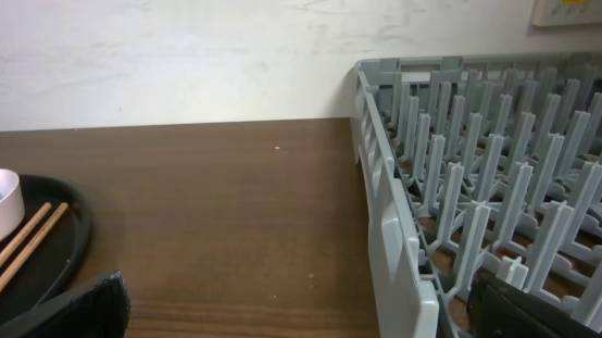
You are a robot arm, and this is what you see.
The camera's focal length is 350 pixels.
depth at pixel (x=86, y=179): 47.7 centimeters
depth order pixel (x=75, y=133) vs pixel (x=253, y=316) - farther: pixel (x=75, y=133)
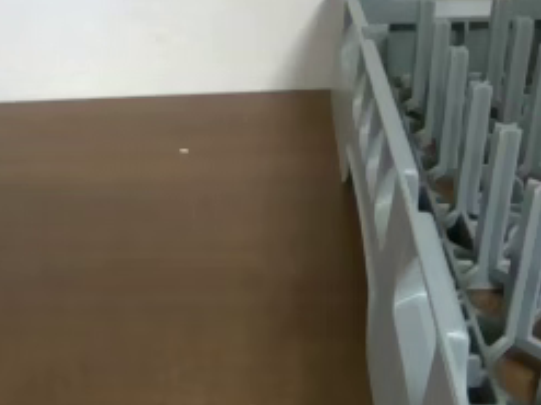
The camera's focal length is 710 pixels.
depth at pixel (x=496, y=294): 37.3 centimeters
depth order pixel (x=16, y=294) vs pixel (x=160, y=123) - farther: pixel (x=160, y=123)
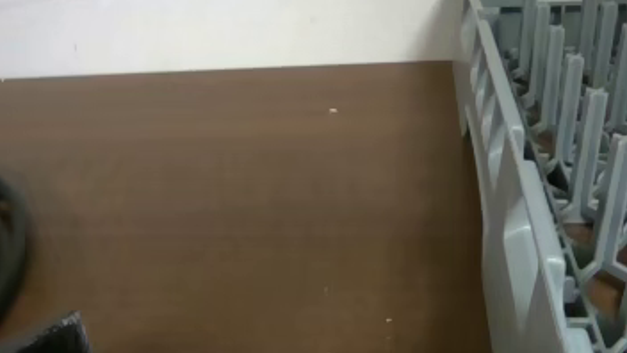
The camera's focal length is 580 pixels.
depth at pixel (x=154, y=311): 34.6 centimeters
depth order pixel (x=604, y=52) vs pixel (x=602, y=155) - farther: pixel (x=604, y=52)
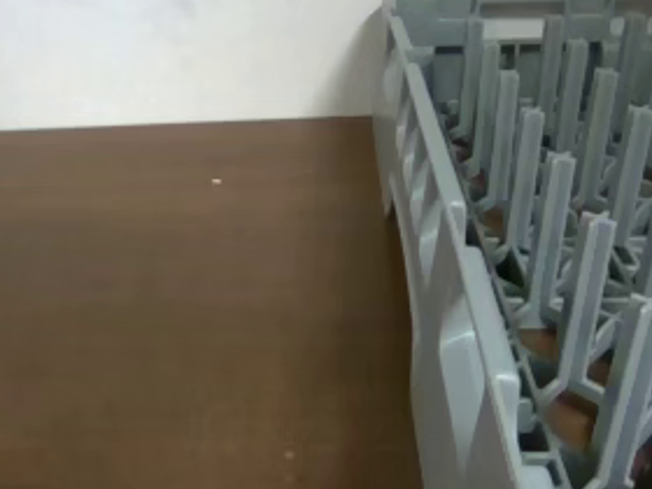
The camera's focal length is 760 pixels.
depth at pixel (x=61, y=122): 60.4 centimeters
depth order pixel (x=84, y=250) vs pixel (x=629, y=10) - farther: pixel (x=629, y=10)
